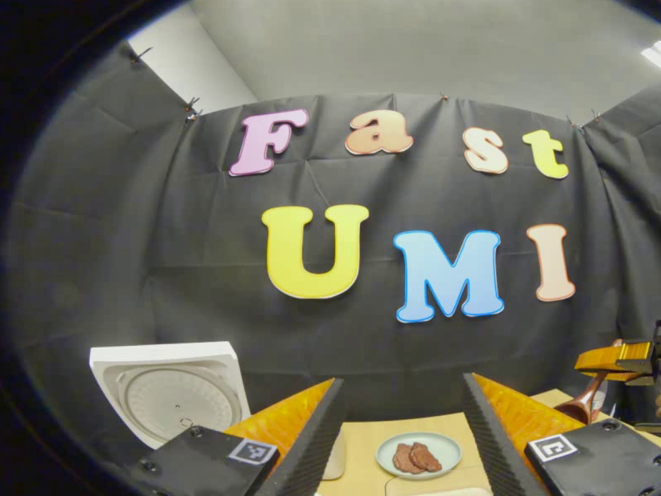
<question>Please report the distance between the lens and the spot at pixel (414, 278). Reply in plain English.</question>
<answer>It's about 77.8 centimetres away.</answer>
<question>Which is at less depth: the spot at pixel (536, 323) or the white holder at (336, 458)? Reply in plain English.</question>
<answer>The white holder at (336, 458) is the nearer one.</answer>
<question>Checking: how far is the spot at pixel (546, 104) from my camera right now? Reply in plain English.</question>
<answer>That's 154.5 centimetres.</answer>
